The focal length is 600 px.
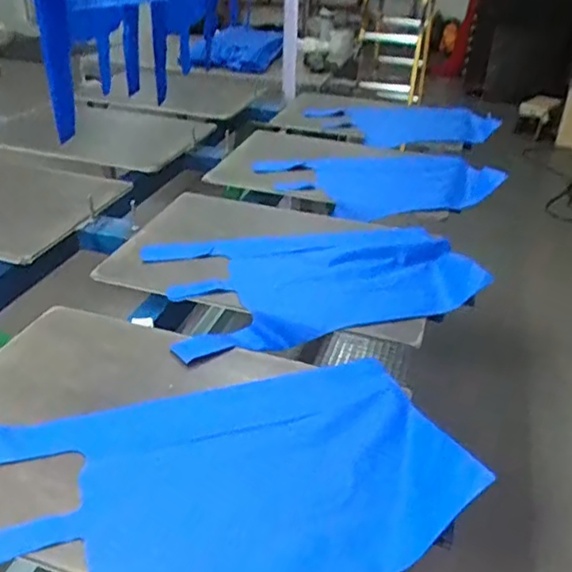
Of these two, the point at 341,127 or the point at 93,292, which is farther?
the point at 341,127

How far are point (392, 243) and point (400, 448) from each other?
0.552m

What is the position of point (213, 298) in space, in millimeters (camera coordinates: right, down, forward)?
(-128, 22, 1064)

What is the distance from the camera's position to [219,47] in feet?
8.726

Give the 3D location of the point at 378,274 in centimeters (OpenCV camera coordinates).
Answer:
(17.6, -2.2, 114.9)

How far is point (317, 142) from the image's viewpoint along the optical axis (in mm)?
2059

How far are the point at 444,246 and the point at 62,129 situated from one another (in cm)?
77.3

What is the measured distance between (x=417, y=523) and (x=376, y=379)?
24.4cm

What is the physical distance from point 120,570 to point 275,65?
2.206m

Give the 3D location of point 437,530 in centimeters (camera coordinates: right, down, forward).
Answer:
(16.5, 26.6, 65.6)

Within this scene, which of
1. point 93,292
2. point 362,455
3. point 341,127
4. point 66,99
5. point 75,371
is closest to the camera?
point 362,455

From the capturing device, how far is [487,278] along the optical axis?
1.049 metres

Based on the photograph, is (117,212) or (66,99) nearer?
(66,99)

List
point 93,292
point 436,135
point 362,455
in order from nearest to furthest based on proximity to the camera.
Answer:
1. point 362,455
2. point 93,292
3. point 436,135

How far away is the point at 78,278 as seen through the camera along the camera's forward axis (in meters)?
1.200

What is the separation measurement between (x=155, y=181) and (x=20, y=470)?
0.975 m

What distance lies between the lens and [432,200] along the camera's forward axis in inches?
72.81

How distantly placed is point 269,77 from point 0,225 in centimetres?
148.7

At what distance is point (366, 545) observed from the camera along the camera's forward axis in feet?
2.141

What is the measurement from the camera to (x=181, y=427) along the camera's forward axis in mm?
796

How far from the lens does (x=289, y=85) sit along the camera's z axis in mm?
2142

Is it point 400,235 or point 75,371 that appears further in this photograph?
point 400,235

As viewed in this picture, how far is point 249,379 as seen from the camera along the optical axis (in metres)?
0.911
